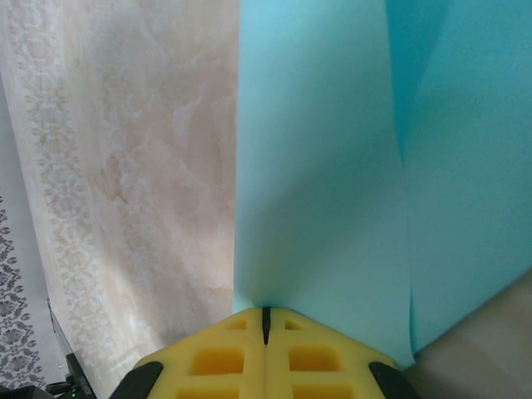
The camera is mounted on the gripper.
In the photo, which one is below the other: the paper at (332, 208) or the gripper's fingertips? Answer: the gripper's fingertips
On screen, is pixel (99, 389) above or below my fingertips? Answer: below
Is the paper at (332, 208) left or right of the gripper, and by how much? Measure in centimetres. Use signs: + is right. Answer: 1.4
